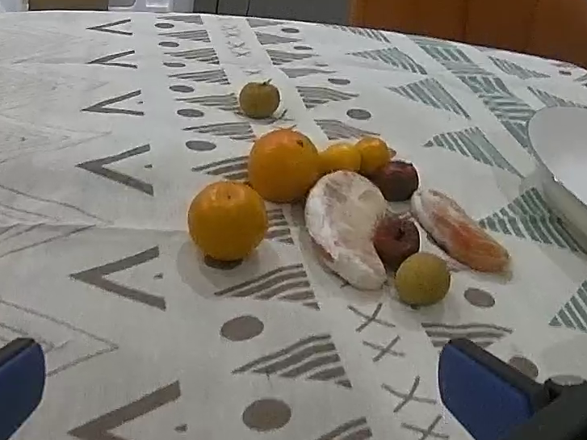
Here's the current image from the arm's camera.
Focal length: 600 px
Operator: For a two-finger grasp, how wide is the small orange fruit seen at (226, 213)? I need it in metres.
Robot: 0.037 m
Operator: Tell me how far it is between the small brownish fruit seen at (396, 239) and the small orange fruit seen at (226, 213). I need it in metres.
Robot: 0.089 m
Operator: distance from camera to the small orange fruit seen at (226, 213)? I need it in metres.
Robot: 0.276 m
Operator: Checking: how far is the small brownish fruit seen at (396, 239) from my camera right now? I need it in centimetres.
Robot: 29.8 cm
